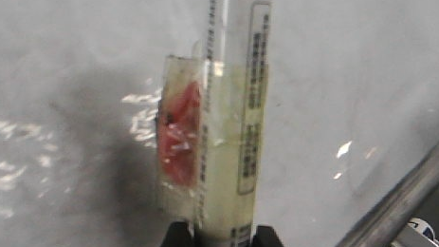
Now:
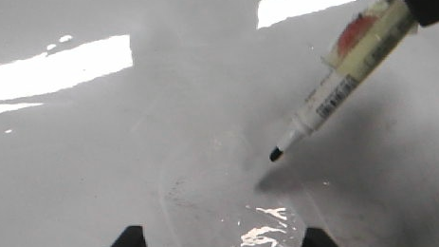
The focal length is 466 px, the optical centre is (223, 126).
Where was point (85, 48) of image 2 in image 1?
out of view
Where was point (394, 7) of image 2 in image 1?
moved
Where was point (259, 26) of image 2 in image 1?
out of view
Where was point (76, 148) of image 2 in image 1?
out of view
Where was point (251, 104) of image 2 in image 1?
out of view
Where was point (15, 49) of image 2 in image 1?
out of view
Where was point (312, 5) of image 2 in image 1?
out of view
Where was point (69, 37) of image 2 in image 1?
out of view
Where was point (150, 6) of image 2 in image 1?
out of view
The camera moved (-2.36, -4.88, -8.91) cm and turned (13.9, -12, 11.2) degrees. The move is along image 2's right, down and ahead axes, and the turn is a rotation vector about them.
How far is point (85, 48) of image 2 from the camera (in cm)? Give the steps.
Same point in image 1: out of view, so can't triangulate
Estimated depth ≈ 23.7 cm
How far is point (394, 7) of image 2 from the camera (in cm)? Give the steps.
Same point in image 1: it moved, so can't triangulate
Estimated depth ≈ 21.9 cm
